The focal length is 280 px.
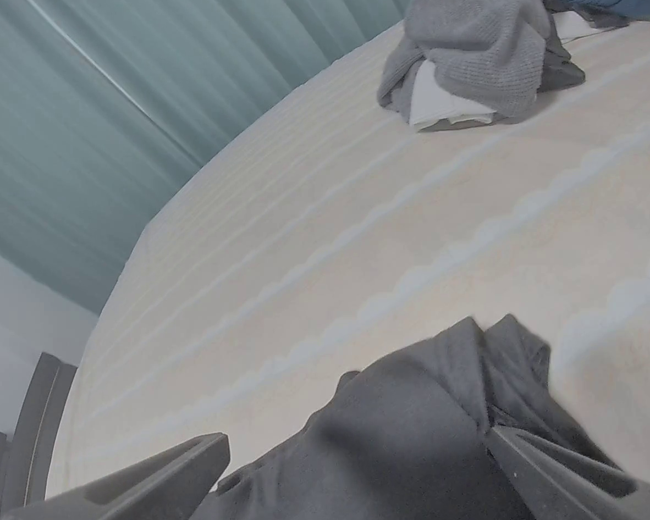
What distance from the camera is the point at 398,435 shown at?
94 millimetres

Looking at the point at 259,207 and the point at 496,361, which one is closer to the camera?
the point at 496,361

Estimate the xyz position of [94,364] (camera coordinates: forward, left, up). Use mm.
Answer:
(544, 551, -228)

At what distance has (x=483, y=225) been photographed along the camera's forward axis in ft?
0.51

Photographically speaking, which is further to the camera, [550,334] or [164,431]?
[164,431]

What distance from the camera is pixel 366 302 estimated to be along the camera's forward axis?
173mm

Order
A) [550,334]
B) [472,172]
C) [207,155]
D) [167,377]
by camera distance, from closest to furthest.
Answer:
[550,334] < [472,172] < [167,377] < [207,155]

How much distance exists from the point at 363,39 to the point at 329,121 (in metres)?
1.03

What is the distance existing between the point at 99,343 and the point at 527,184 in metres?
0.90

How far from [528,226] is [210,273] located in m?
0.34

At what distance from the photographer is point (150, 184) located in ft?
4.65

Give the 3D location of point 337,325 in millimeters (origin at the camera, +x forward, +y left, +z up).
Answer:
(176, -8, -41)

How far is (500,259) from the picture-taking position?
0.441ft

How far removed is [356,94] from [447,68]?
313mm

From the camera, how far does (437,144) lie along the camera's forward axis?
0.23 metres

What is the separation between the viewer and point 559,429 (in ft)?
0.22

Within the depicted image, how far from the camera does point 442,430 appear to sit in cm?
8.6

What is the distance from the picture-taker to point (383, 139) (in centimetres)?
29.3

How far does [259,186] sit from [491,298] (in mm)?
401

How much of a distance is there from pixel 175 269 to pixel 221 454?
46.4 centimetres

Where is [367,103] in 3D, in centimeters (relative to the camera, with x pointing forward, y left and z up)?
(40.4, -6.0, 23.8)

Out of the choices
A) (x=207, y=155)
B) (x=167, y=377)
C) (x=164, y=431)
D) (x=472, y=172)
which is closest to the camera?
(x=472, y=172)

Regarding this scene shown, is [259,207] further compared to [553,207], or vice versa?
[259,207]
